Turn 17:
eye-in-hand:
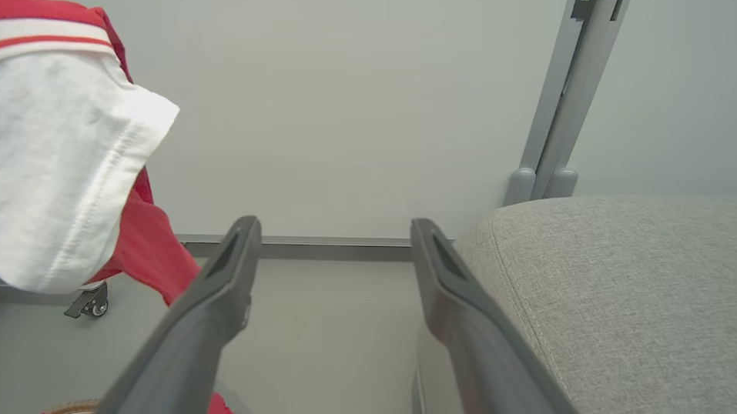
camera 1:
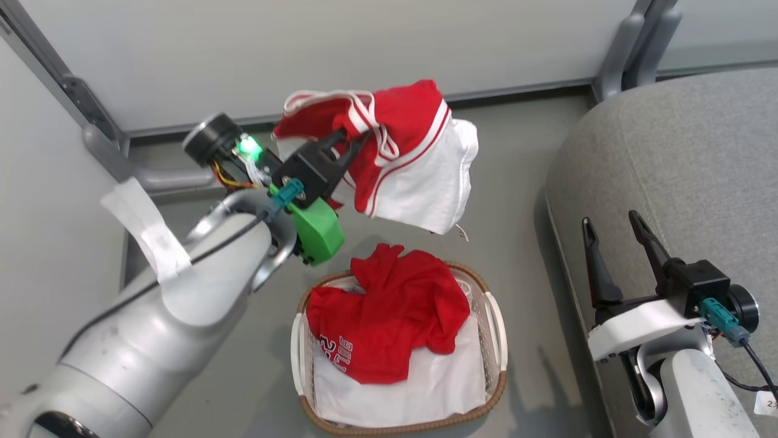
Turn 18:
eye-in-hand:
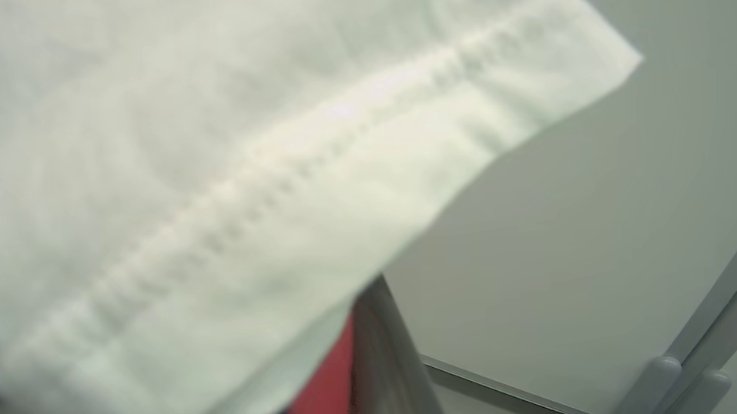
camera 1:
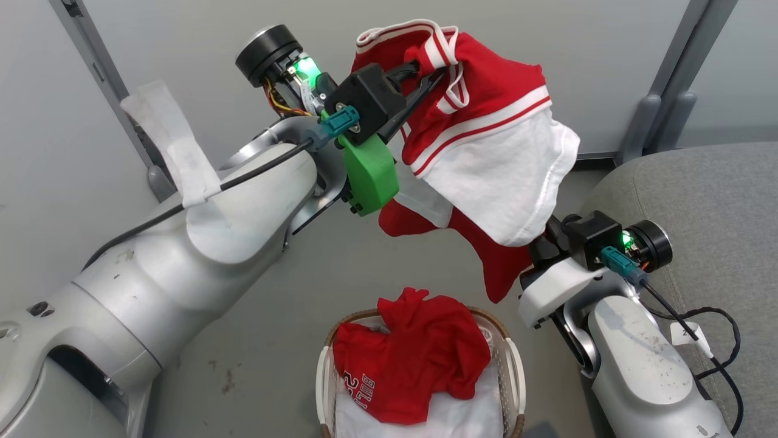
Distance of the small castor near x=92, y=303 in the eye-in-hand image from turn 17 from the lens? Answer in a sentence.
The depth is 606 millimeters.
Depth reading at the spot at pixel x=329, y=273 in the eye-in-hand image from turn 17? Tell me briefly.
Approximately 761 millimeters.
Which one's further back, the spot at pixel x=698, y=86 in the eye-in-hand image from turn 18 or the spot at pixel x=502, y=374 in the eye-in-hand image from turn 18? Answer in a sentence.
The spot at pixel x=502, y=374 in the eye-in-hand image from turn 18 sits farther back.
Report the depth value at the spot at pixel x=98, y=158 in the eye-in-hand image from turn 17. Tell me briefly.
Roughly 174 millimeters.
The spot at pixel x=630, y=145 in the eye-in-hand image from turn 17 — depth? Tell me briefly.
Close to 643 millimeters.
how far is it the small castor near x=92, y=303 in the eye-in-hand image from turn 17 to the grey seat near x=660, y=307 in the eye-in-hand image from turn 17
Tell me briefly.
Approximately 761 millimeters.
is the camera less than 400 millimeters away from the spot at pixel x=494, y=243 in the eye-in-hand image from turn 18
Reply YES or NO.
NO
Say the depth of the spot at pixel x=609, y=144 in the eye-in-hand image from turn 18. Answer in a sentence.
It's roughly 507 millimeters from the lens.
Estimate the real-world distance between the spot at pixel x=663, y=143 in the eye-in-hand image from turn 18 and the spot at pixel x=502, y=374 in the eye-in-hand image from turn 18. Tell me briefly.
Close to 434 millimeters.
